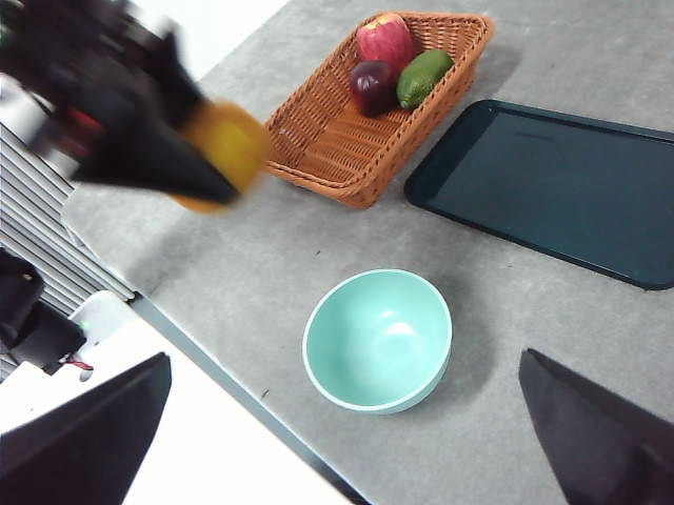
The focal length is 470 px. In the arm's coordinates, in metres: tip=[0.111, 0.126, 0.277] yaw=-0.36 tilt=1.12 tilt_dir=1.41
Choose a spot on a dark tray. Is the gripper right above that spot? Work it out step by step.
Dark tray: pixel (557, 184)
Going straight down, the gripper lands: below the picture
Error right in the picture ≈ 0.117 m
Error up in the picture ≈ 0.285 m
Picture right, in the arm's axes = (cos(yaw), sin(yaw)) = (cos(-0.36), sin(-0.36)) = (0.936, -0.352)
Picture up, in the arm's axes = (-sin(yaw), cos(yaw)) = (0.352, 0.936)
Move = error right × picture right + error up × picture up = 0.117 × (0.936, -0.352) + 0.285 × (0.352, 0.936) = (0.210, 0.226) m
Goal = tip + move = (0.111, 0.126) + (0.210, 0.226) = (0.321, 0.352) m
Distance to move = √(0.210² + 0.226²) = 0.309 m
Lined up (within 0.02 m)? 0.309 ≥ 0.02, so no
